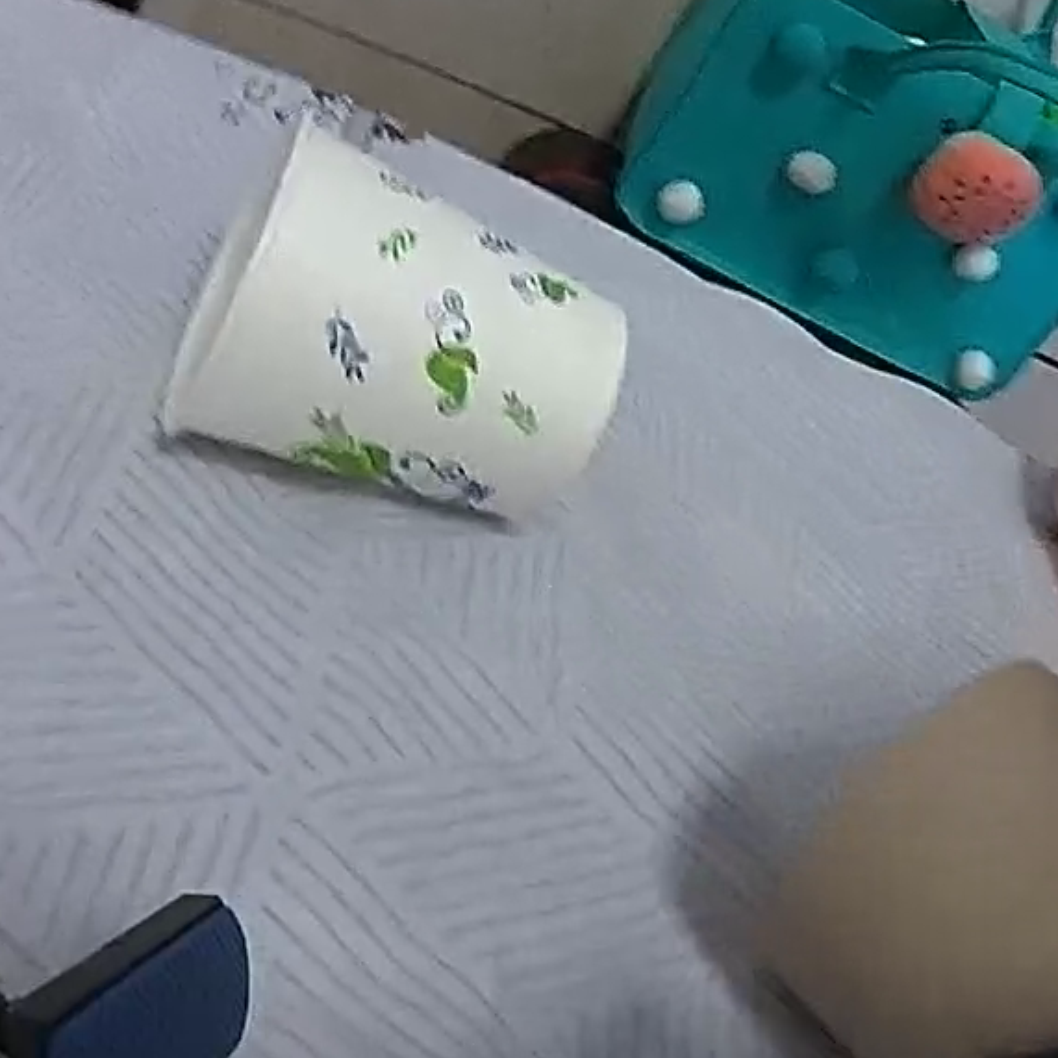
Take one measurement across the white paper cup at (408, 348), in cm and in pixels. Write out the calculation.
Actual size ≈ 5.7 cm
Endpoints: (350, 476), (469, 215)
Apparent size = √((469 - 350)² + (476 - 215)²) = 287 px
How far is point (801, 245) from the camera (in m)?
0.832
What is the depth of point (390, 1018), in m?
0.209
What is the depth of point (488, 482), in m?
0.281
